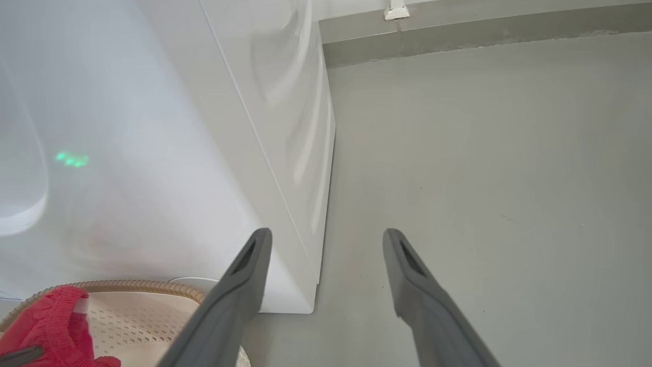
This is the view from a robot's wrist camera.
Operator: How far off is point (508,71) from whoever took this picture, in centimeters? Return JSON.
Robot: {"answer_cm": 65.8}
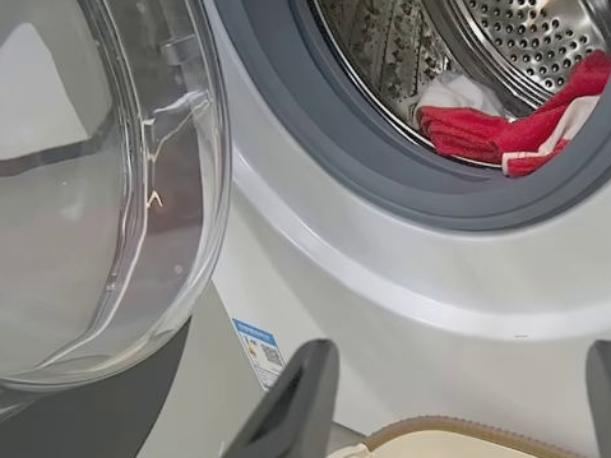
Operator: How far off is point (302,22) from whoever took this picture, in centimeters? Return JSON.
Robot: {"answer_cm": 46.9}
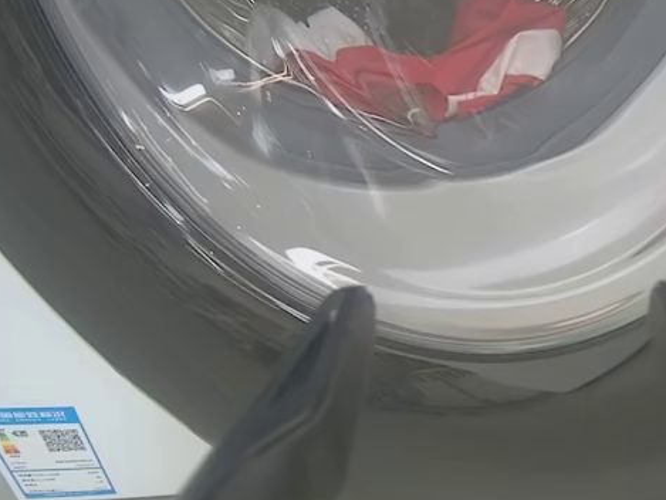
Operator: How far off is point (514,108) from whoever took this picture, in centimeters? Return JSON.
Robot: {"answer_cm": 39.4}
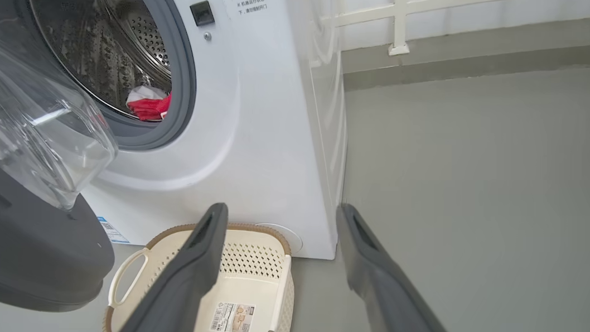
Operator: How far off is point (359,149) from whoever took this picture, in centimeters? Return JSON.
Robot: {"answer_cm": 76.5}
